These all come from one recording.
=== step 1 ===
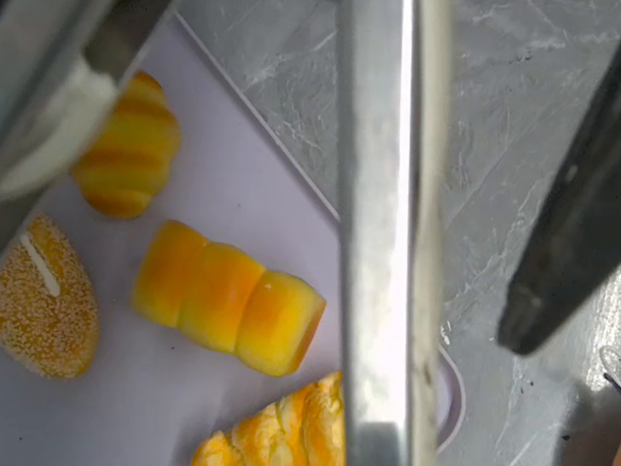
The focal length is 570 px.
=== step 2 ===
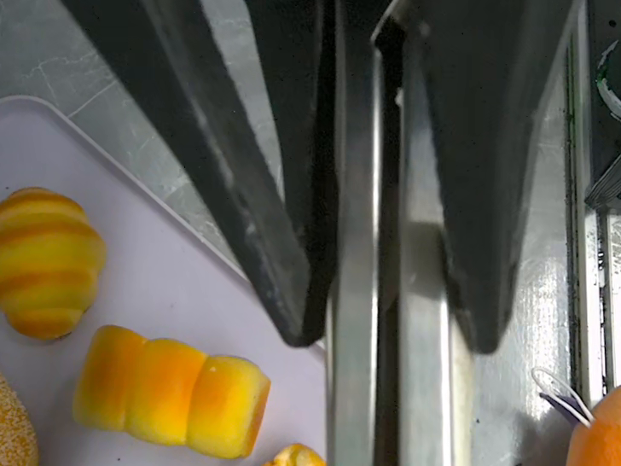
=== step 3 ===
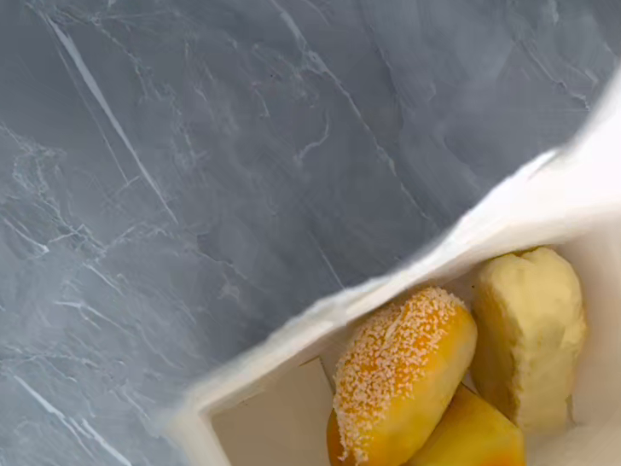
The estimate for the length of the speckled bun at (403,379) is 3.2 in.
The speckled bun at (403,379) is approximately 2.0 in in width.
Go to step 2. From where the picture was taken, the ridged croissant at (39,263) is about 13.3 in away.
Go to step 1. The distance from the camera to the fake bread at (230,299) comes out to 11.5 in.
